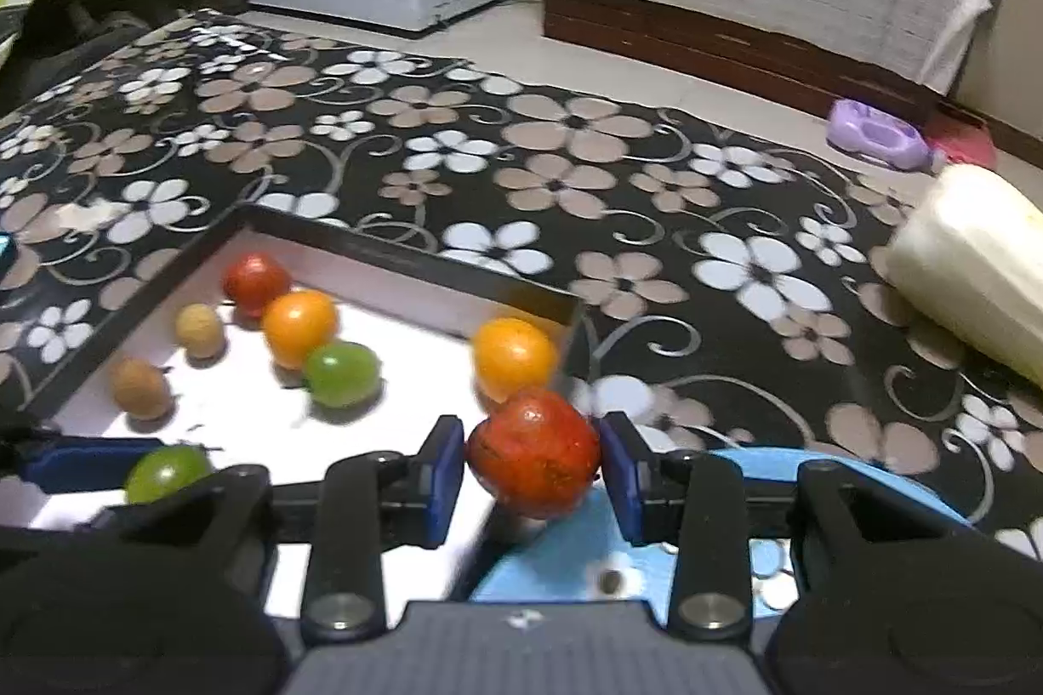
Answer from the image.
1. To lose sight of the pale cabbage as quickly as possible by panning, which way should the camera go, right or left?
left
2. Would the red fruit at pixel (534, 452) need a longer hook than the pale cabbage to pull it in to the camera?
no
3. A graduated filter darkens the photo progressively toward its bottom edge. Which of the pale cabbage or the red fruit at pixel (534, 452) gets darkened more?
the red fruit
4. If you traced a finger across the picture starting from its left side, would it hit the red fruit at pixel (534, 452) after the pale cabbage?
no
